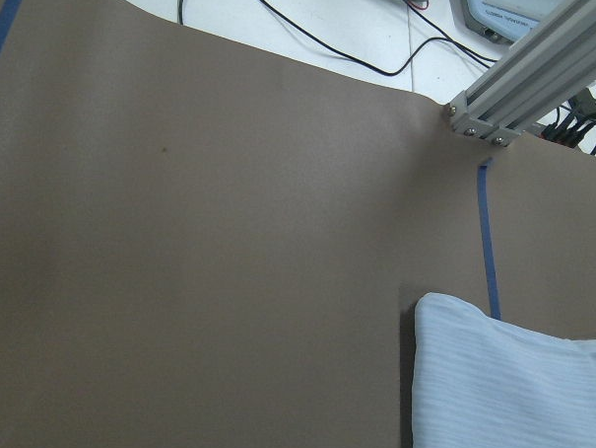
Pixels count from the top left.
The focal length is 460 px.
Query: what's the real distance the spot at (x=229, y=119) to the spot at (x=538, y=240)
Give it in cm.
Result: About 29 cm, straight-line.
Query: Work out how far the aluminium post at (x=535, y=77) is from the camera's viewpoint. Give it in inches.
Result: The camera is 14 in from the aluminium post at (x=535, y=77).
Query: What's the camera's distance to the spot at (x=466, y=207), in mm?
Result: Somewhere near 400 mm.
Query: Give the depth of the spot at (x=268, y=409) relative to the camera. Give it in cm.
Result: It's about 28 cm away.
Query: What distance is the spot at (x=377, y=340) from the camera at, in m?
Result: Roughly 0.32 m.
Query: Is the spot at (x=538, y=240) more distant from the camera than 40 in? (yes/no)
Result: No
